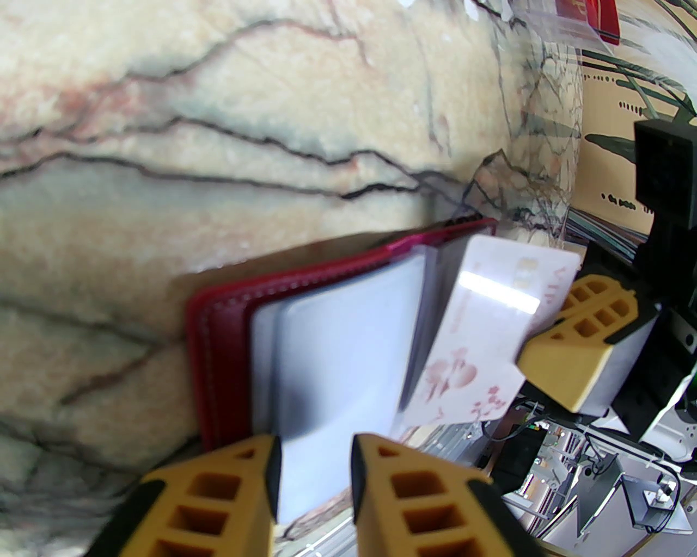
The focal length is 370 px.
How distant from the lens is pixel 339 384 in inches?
3.80

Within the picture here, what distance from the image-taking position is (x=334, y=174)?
0.085 meters

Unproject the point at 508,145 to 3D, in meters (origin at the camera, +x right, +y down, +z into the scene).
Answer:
(0.105, -0.066, 0.169)

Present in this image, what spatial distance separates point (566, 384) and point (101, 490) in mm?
160

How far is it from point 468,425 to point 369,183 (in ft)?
1.109

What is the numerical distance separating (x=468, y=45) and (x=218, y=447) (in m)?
0.159

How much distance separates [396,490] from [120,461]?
2.49 inches

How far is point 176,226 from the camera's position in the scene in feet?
0.200

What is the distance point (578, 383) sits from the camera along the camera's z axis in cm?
10.8

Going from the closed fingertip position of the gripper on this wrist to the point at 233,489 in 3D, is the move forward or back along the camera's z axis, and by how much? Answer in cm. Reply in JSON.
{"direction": "back", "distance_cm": 2.3}

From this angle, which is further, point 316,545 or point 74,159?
point 316,545

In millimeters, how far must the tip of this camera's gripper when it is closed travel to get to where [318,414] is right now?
8

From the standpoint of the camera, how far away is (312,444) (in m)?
0.097

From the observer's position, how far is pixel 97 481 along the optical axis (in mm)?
60

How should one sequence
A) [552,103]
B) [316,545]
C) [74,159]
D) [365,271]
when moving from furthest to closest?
[552,103] → [316,545] → [365,271] → [74,159]

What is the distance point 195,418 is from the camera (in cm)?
7.7

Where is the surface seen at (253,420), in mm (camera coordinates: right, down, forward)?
(-15, 37, 82)

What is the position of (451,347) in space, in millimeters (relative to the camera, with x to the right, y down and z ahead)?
(48, 28, 119)

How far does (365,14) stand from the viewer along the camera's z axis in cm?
7.4

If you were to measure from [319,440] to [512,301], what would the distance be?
0.259 feet

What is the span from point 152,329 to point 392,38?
9.3 cm

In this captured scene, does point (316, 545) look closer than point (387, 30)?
No

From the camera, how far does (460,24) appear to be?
105mm

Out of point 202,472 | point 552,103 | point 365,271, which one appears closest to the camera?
point 202,472

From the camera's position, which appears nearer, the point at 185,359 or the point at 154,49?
the point at 154,49

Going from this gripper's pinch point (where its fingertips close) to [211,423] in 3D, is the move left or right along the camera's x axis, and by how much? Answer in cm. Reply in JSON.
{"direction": "left", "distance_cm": 1.9}

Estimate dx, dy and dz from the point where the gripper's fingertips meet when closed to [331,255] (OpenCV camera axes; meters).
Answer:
(0.009, -0.049, 0.001)
